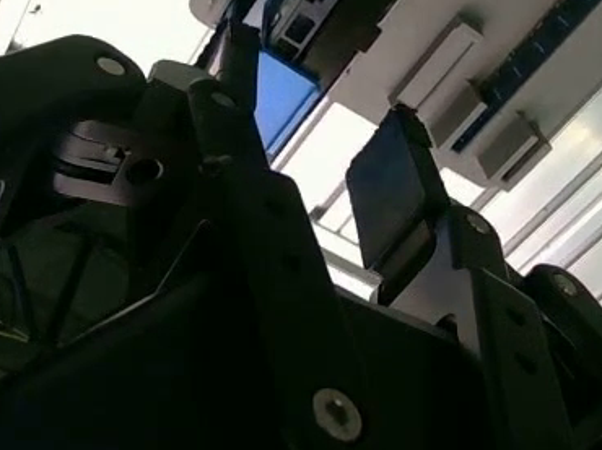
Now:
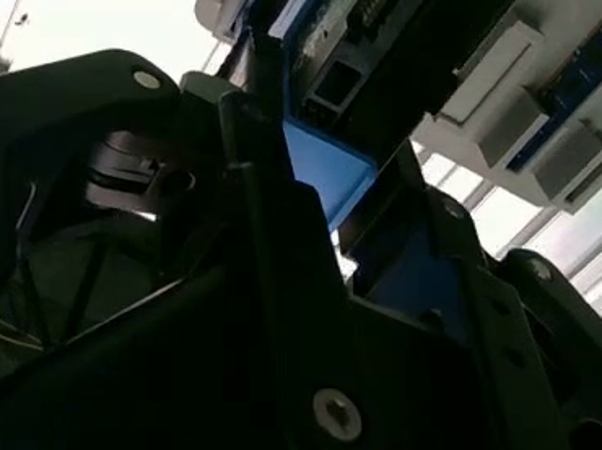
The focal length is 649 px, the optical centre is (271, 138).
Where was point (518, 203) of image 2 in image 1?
[463, 183]
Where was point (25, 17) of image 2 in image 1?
[38, 7]
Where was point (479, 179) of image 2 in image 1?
hidden
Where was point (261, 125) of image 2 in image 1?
moved
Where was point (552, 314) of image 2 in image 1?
on the gripper
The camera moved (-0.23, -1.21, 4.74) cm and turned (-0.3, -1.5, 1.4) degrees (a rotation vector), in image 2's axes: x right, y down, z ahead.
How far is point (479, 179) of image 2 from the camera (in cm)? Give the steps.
Same point in image 1: hidden, so can't triangulate
Depth ≈ 33.2 cm
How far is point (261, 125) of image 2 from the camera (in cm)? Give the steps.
Same point in image 1: it moved, so can't triangulate
Depth ≈ 11.0 cm
